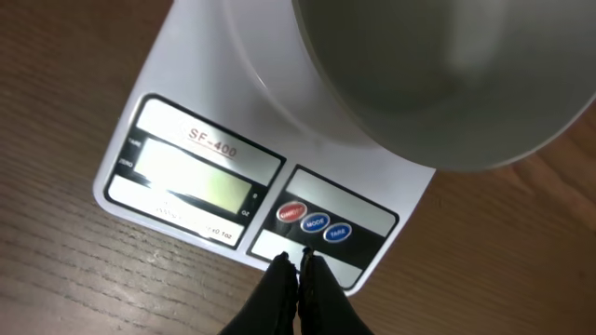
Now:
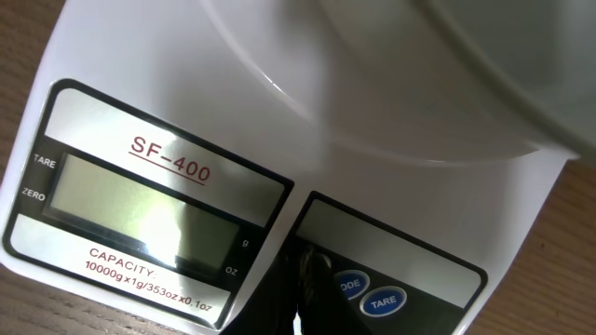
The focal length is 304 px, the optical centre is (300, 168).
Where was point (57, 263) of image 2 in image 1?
[136, 206]
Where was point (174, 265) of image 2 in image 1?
[210, 209]
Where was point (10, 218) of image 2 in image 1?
[110, 177]
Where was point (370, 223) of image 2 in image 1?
[330, 185]
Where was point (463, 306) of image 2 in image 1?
[384, 235]
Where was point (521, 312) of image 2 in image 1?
[425, 247]
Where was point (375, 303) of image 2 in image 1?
[333, 233]
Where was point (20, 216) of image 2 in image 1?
[116, 176]
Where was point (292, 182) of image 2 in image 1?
[285, 158]
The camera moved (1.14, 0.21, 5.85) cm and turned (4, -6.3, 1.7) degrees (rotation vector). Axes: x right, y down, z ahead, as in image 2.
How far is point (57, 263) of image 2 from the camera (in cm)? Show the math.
Match in image 1: (136, 206)
Lens distortion: small
Corrected for the turn = (136, 206) rotated by (-4, 6.3, -1.7) degrees = (177, 230)
Disparity in x = 177 − 57 = 120 px
Pixels from centre = 177 − 300 = -123 px
Depth = (focal length × move right − pixels from centre × move ahead) / disparity = (304 × 1.14 − (-123) × 5.85) / 120 = (346.56 − (-719.55)) / 120 = 1066.11 / 120 = 8.9 cm
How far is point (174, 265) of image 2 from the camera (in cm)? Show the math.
Match in image 1: (210, 209)
Lens distortion: small
Corrected for the turn = (210, 209) rotated by (-4, 6.3, -1.7) degrees = (246, 232)
Disparity in x = 246 − 174 = 72 px
Pixels from centre = 246 − 300 = -54 px
Depth = (focal length × move right − pixels from centre × move ahead) / disparity = (304 × 1.14 − (-54) × 5.85) / 72 = (346.56 − (-315.9)) / 72 = 662.46 / 72 = 9.2 cm
